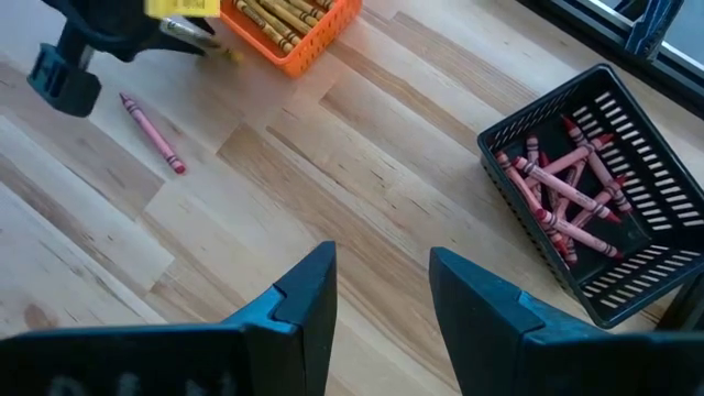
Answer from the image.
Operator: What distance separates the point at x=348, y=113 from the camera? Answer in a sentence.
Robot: The distance between the lens and the point at x=348, y=113 is 31.2 cm.
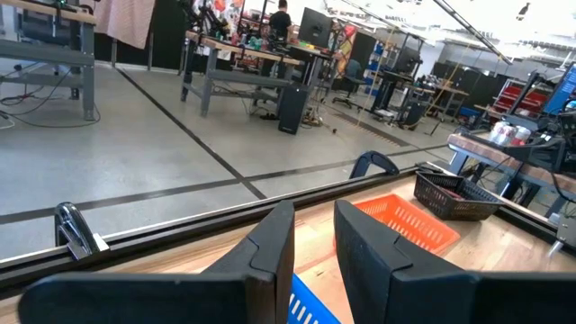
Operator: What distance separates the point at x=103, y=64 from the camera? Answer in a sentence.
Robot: The distance between the lens and the point at x=103, y=64 is 435.2 cm.
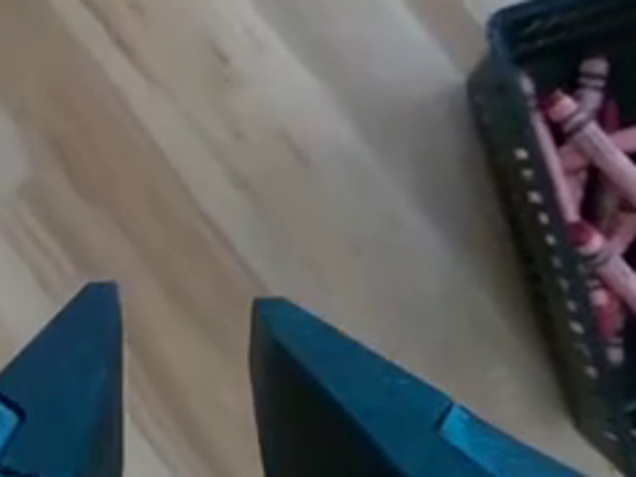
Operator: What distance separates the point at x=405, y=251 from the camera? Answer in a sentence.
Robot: The distance between the lens and the point at x=405, y=251 is 31.4 cm.
